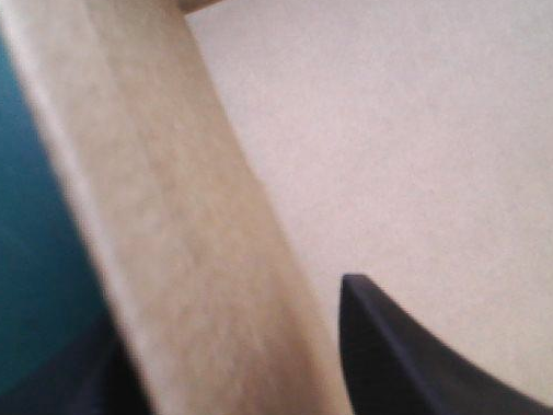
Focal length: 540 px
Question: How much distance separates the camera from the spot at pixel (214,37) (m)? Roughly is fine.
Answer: The depth is 0.17 m.

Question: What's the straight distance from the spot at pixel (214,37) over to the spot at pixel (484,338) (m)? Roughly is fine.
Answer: Close to 0.14 m.

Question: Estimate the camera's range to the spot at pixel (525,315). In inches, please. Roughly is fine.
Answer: 8 in, roughly.

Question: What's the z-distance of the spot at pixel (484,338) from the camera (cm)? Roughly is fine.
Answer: I'd estimate 20 cm.

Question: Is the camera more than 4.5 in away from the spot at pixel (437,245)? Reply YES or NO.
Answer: YES.

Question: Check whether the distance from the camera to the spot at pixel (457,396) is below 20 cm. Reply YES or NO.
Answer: YES.

